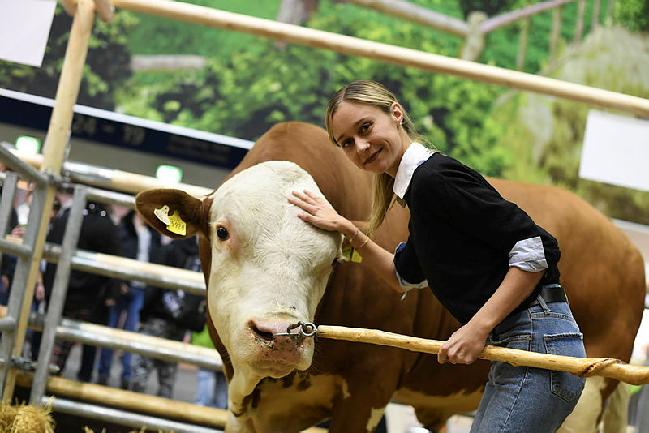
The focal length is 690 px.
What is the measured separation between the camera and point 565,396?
172 cm

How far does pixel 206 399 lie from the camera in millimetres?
5145

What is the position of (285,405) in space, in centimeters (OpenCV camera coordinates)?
(-15, 72, 263)

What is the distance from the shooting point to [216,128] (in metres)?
10.4

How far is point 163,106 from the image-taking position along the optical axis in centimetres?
1042

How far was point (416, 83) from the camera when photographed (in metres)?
11.3

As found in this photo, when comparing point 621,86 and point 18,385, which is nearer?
point 18,385

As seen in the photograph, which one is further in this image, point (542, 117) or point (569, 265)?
point (542, 117)

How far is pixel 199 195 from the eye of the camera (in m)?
3.02

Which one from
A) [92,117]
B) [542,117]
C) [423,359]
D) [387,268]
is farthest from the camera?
[542,117]

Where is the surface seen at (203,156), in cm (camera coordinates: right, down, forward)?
(-163, -81, 928)

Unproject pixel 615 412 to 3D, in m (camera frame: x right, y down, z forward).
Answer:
(1.40, 0.94, 3.32)

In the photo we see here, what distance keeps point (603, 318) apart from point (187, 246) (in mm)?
3121

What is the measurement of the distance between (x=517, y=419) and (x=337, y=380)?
1013mm

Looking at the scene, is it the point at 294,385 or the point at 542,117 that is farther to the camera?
the point at 542,117

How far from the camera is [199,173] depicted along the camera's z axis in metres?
9.13

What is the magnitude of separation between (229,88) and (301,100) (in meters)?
1.13

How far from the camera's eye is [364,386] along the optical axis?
2547 mm

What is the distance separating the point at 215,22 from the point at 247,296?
159 cm

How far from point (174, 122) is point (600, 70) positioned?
715 centimetres

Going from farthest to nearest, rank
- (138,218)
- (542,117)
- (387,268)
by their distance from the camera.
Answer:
(542,117), (138,218), (387,268)

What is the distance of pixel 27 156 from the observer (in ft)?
10.1

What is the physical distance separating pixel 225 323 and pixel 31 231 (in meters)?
1.18
